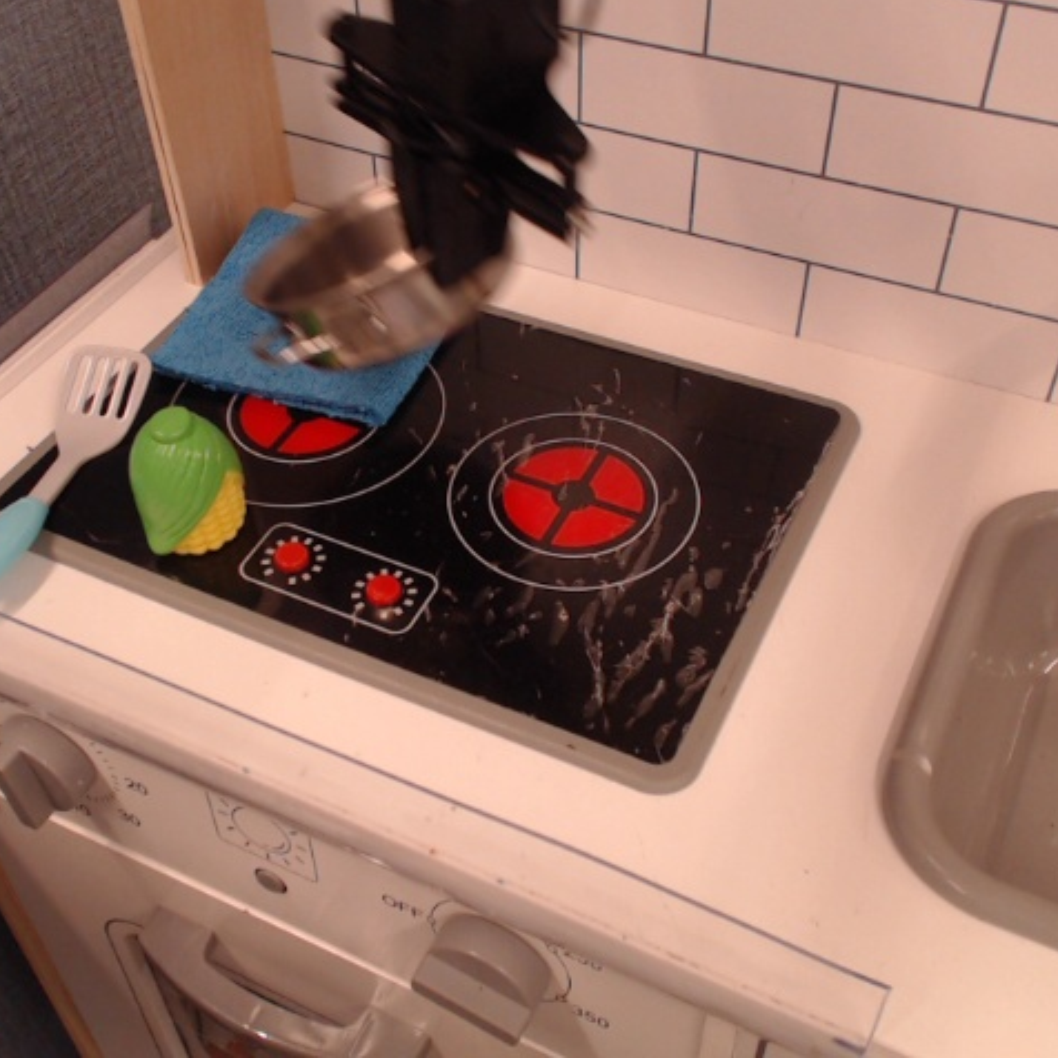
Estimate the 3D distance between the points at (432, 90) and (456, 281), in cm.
6.8
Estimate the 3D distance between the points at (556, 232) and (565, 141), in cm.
2.8
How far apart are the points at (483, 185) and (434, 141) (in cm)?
2.4
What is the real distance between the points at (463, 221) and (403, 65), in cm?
4.8
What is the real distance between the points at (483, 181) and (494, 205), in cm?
1.2
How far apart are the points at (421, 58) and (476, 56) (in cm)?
1.7
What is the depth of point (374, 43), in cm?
41.4
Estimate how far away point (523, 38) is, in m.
0.391
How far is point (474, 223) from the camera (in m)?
0.413
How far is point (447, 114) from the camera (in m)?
0.391
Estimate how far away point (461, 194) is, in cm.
40.5
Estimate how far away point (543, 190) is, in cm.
39.8
